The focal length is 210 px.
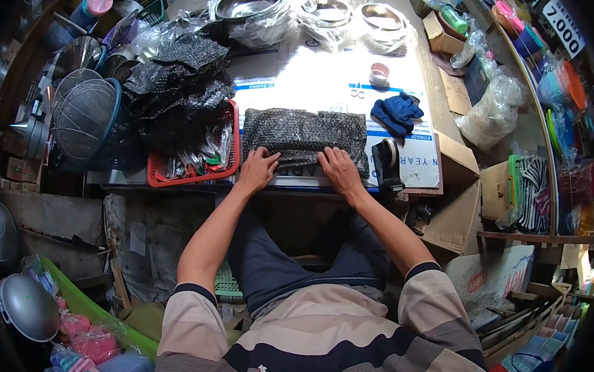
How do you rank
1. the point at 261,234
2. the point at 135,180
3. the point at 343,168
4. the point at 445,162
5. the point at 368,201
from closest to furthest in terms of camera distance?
1. the point at 368,201
2. the point at 343,168
3. the point at 261,234
4. the point at 135,180
5. the point at 445,162

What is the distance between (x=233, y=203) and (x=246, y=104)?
1.336 feet

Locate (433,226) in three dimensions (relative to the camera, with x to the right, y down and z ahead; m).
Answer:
(0.786, 0.233, 1.024)

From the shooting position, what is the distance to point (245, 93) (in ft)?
2.317

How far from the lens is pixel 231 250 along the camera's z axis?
562mm

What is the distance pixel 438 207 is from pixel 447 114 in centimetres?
73.8

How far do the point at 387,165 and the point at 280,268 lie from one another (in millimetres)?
412

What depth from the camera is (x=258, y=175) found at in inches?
21.38

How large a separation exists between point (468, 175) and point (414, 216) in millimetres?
378

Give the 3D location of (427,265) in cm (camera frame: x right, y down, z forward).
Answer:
(24.0, 14.7, 31.8)

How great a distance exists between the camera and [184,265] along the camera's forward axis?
331 mm

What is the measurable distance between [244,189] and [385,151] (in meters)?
0.406

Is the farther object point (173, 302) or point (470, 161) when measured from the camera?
point (470, 161)

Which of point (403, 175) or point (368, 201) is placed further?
point (403, 175)

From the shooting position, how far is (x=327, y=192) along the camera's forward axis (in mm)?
655

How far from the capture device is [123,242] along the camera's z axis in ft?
3.837

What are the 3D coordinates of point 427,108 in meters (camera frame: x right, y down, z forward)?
(0.496, -0.291, 0.655)

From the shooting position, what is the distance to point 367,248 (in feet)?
1.879

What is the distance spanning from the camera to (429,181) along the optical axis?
62.7 centimetres

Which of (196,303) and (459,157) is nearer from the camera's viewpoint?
(196,303)

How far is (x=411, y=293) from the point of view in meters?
0.291

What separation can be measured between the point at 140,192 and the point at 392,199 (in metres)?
1.455

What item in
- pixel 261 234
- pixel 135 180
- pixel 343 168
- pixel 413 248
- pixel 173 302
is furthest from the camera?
pixel 135 180
